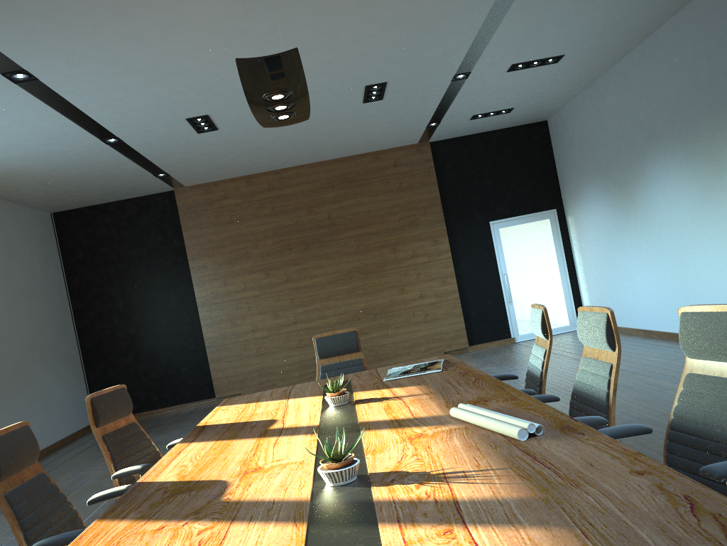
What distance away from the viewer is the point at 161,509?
2.22 meters

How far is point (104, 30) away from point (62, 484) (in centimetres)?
465

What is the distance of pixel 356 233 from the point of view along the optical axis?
10780 mm

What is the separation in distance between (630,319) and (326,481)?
8.32 meters

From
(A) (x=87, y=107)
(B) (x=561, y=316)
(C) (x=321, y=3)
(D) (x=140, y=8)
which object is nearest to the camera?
(D) (x=140, y=8)

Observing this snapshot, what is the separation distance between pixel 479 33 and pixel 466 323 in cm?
562

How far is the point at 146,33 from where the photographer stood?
493cm

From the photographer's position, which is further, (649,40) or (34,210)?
(34,210)

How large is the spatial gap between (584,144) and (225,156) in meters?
5.47

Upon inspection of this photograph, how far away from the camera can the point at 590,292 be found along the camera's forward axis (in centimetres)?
1062

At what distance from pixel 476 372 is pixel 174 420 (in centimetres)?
712

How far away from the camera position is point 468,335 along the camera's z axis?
36.0 feet

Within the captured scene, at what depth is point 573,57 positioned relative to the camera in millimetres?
7683

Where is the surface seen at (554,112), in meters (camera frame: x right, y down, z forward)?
(3.21, -3.17, 10.54)

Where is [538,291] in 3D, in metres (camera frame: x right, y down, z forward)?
(3.08, -0.18, 11.06)

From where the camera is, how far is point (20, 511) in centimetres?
269

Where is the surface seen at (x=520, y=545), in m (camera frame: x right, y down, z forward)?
(0.35, 0.54, 1.39)

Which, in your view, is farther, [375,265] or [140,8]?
[375,265]

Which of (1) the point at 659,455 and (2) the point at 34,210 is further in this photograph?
(2) the point at 34,210

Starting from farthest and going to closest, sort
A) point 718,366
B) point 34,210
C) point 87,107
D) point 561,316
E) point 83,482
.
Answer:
point 561,316 → point 34,210 → point 83,482 → point 87,107 → point 718,366

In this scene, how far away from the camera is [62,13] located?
4390 mm

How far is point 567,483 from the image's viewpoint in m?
1.71

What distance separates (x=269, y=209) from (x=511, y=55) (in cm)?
499
